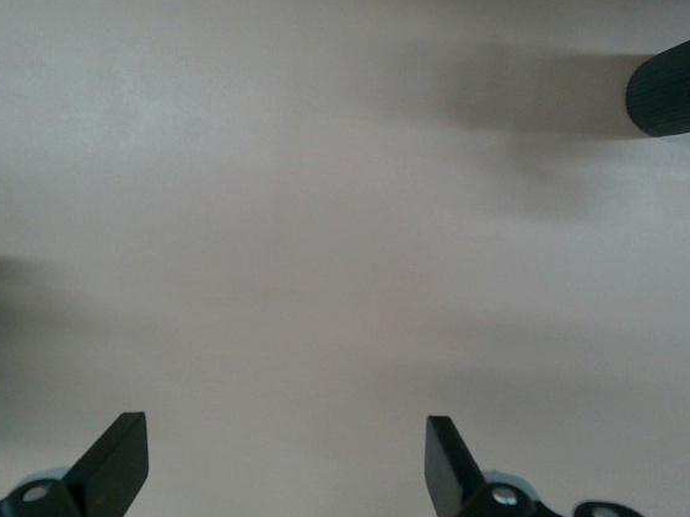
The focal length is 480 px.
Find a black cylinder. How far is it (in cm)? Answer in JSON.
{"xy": [669, 90], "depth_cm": 46.8}
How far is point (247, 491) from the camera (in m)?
0.637
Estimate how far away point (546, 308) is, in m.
0.592
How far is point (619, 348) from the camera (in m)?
0.596
